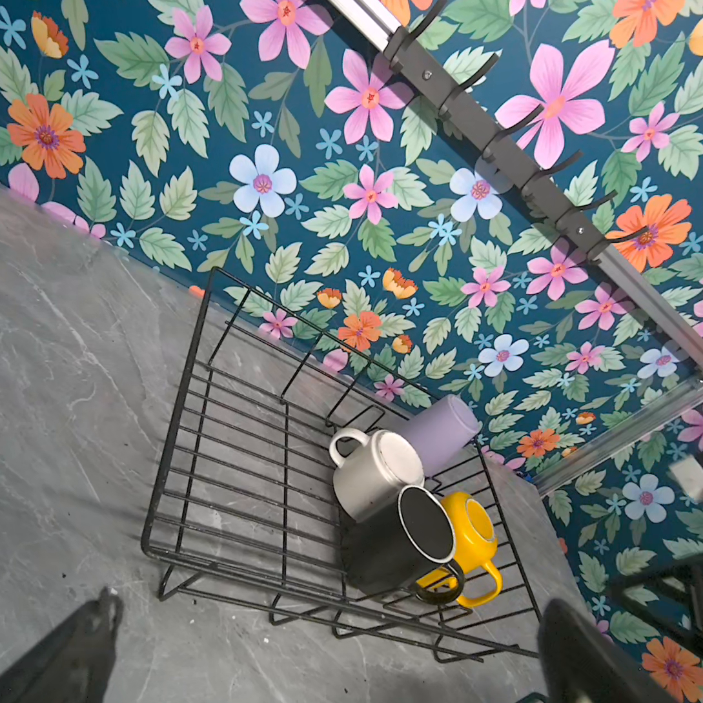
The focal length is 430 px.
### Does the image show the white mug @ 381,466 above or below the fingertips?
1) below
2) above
2) above

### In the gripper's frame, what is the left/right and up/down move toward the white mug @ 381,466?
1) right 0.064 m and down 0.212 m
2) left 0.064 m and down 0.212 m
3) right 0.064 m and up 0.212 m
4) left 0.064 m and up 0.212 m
1) right 0.064 m and down 0.212 m

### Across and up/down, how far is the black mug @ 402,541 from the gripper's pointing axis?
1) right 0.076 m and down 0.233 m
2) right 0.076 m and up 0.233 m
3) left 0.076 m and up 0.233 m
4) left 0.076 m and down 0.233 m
1) right 0.076 m and down 0.233 m

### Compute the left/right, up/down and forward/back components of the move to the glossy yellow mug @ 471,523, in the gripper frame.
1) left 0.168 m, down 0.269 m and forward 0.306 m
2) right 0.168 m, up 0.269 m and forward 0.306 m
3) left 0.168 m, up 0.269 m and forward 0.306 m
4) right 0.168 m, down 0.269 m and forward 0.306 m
4) right 0.168 m, down 0.269 m and forward 0.306 m

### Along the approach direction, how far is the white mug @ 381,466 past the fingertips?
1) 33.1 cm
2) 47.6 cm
1) 33.1 cm

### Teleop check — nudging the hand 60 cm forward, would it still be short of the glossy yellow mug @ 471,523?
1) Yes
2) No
2) No

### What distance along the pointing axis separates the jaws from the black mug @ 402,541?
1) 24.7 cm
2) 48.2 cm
1) 24.7 cm

